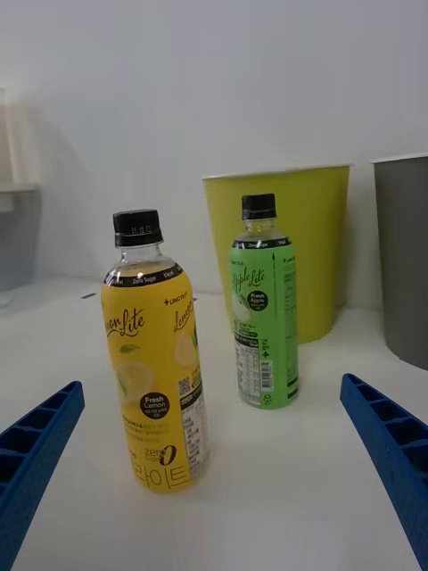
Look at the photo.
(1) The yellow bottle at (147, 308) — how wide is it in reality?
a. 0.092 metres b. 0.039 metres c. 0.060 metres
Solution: c. 0.060 metres
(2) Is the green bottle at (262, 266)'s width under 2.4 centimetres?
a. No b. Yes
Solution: a. No
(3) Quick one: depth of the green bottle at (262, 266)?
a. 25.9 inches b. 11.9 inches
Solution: b. 11.9 inches
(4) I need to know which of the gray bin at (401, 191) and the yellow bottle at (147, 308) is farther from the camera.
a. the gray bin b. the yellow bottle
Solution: a. the gray bin
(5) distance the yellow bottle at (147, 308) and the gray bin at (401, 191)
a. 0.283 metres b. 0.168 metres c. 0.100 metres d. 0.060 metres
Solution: a. 0.283 metres
